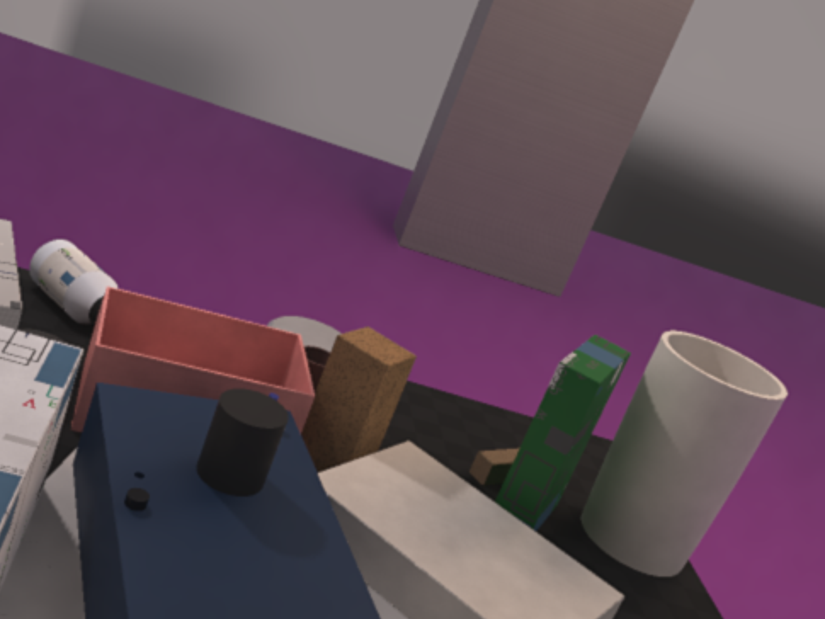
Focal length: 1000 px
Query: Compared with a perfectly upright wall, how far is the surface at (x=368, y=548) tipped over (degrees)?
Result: 0°
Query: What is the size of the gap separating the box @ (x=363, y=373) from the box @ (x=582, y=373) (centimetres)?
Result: 9.7 centimetres
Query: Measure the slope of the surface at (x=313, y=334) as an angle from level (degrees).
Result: 0°
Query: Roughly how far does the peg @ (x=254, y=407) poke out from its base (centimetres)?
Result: 4.7 centimetres
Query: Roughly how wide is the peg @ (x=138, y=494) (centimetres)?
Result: 1.2 centimetres
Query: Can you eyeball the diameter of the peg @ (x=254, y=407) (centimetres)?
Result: 4.2 centimetres
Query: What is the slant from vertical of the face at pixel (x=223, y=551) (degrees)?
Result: 90°
